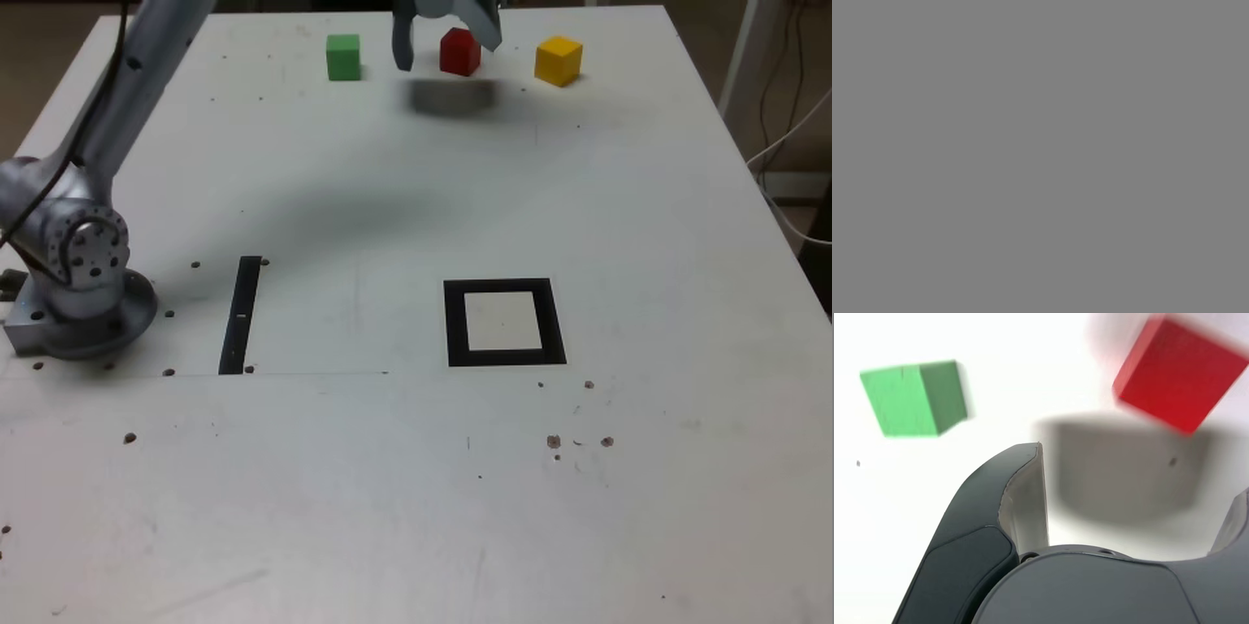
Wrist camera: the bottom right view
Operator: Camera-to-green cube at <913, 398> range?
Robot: 0.142 metres.
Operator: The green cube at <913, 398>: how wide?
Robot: 0.055 metres.
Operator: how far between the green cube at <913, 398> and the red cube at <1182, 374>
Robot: 0.136 metres.
